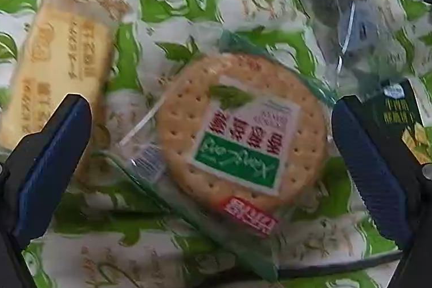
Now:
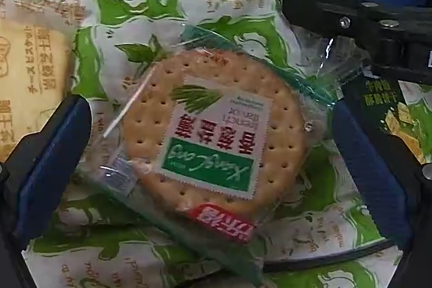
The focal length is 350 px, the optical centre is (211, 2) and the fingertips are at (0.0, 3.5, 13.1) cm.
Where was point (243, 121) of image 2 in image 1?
[272, 123]
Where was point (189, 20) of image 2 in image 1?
[226, 26]
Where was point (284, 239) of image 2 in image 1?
[297, 243]
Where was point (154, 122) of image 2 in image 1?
[188, 116]
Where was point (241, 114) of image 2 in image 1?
[271, 116]
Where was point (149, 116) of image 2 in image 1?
[184, 110]
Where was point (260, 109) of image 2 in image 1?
[288, 113]
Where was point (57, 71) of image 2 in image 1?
[97, 61]
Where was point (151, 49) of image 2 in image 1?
[189, 49]
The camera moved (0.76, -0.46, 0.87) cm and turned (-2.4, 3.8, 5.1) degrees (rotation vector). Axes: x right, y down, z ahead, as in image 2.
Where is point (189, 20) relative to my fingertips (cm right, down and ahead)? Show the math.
Same point in image 1: (226, 26)
Lens distortion: small
With the camera's turn undone = (226, 26) rotated by (2.4, -3.8, -5.1) degrees = (204, 11)
Parallax in x = 204 - 189 = 15 px
Pixels from centre = 204 - 211 = -7 px
Depth = (focal length * move right - pixels from centre * move ahead) / parallax = (350 * 0.76 - (-7) * 0.87) / 15 = (266 - (-6.09)) / 15 = 272.09 / 15 = 18.1 cm
Right of the camera = (x - centre x) * depth / focal length = (189 - 211) * 18.1 / 350 = -1.1 cm
Down from the camera = (y - centre y) * depth / focal length = (20 - 2) * 18.1 / 350 = 0.9 cm
Offset = (right, down, depth) - fingertips = (-1.1, 0.9, 18.1) - (0.0, 3.5, 13.1) = (-1.1, -2.6, 5.0) cm
Between the fingers? no
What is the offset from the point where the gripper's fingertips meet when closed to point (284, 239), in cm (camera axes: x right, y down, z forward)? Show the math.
Same point in image 1: (297, 243)
Lens distortion: large, but it mostly cancels out here
With the camera's turn undone = (297, 243) rotated by (2.4, -3.8, -5.1) degrees = (290, 211)
Parallax in y = 211 - 239 = -28 px
Pixels from centre = 211 - 2 = 209 px
Depth = (focal length * move down - pixels from centre * move ahead) / parallax = (350 * (-0.46) - 209 * 0.87) / (-28) = (-161 - 181.83) / (-28) = -342.83 / (-28) = 12.2 cm
Right of the camera: about 3.1 cm
Down from the camera: about 10.1 cm
Offset = (right, down, depth) - fingertips = (3.1, 10.1, 12.2) - (0.0, 3.5, 13.1) = (3.1, 6.6, -0.9) cm
Between the fingers? no
